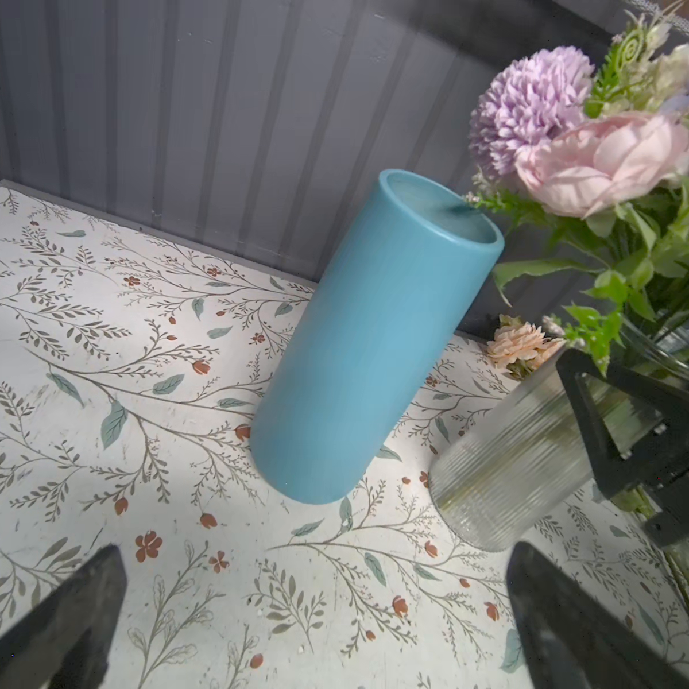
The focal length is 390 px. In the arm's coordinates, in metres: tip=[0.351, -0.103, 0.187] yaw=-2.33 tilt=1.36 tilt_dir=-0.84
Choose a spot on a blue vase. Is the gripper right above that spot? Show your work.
Blue vase: pixel (418, 252)
Spot straight below the gripper: below the image
Offset right in the image ≈ 0.040 m
Offset up in the image ≈ 0.118 m
Image right, in the arm's axes = (cos(yaw), sin(yaw)) = (cos(-2.33), sin(-2.33)) = (-0.688, -0.725)
Image up, in the arm's axes = (-sin(yaw), cos(yaw)) = (0.725, -0.688)
Move = offset right × image right + offset up × image up = 0.040 × (-0.688, -0.725) + 0.118 × (0.725, -0.688) = (0.058, -0.110) m
New position = tip + move = (0.351, -0.103) + (0.058, -0.110) = (0.409, -0.213) m
Length of the move = √(0.058² + (-0.110)²) = 0.124 m
Lined up (within 0.02 m)? 0.124 ≥ 0.02, so no
